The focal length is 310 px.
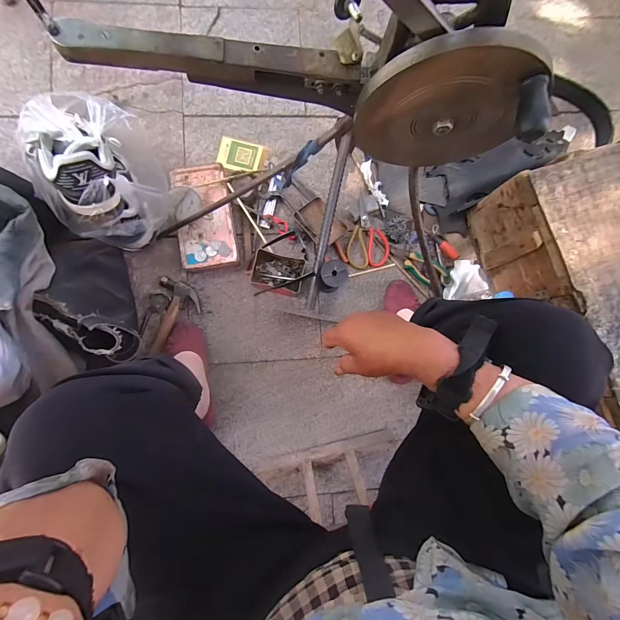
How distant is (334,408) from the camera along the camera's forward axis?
0.723 m

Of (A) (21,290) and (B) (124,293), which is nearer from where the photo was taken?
(A) (21,290)

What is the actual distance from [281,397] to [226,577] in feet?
1.357

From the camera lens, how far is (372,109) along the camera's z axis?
29.5cm

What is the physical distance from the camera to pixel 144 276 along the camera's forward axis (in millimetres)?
716

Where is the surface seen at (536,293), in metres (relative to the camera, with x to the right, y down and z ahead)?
(0.447, -0.032, 0.620)

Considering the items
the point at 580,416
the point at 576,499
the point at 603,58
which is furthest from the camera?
the point at 603,58

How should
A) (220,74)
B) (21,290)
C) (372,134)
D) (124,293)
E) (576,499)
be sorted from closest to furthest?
(576,499) < (220,74) < (372,134) < (21,290) < (124,293)

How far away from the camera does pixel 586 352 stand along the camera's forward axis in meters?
0.292

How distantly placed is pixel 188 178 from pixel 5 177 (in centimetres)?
34.1

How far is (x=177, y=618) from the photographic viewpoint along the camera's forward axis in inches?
10.64

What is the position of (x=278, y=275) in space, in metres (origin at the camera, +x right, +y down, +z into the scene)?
(-0.071, -0.077, 0.703)

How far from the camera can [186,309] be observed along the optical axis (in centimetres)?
71.0

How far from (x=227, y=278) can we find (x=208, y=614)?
0.572m

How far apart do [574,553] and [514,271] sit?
565mm

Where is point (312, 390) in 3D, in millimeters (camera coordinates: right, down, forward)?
(6, 185, 724)

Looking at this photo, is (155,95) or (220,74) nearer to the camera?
(220,74)

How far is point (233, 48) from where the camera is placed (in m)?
0.279

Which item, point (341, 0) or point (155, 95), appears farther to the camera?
point (155, 95)

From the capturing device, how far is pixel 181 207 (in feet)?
2.151

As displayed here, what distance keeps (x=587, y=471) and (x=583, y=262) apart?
1.495ft

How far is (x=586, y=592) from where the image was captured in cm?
23.2

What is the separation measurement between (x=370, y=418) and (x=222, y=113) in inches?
31.48
